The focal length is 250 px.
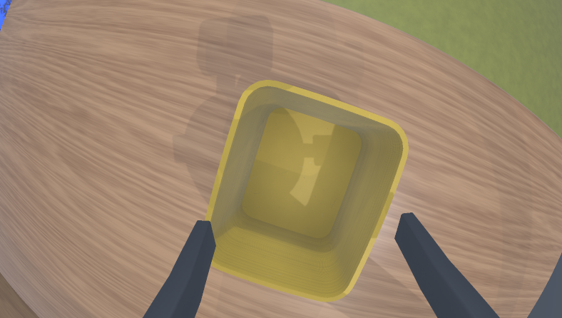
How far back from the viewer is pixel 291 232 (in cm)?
20.3

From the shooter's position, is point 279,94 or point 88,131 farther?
point 88,131

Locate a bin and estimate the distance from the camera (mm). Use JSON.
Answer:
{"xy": [302, 190], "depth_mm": 204}

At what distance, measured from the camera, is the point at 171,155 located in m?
0.214

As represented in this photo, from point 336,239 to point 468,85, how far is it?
0.188 meters

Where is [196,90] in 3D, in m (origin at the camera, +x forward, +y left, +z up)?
(0.207, 0.074, 0.060)

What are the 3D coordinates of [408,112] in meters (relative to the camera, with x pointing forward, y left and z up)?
(0.195, -0.109, 0.040)

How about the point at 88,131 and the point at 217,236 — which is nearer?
the point at 217,236

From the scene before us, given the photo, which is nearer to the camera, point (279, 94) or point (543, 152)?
point (279, 94)

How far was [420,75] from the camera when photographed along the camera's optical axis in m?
0.191

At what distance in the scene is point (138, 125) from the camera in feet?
0.705

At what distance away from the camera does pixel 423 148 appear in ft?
0.643

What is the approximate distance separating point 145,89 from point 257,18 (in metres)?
0.124

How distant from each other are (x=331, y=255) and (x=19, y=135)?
0.452m

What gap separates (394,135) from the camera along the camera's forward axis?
0.117 meters

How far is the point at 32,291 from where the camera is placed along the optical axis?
267 millimetres

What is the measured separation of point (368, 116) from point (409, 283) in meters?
0.193

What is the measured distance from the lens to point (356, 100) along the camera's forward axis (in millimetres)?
198
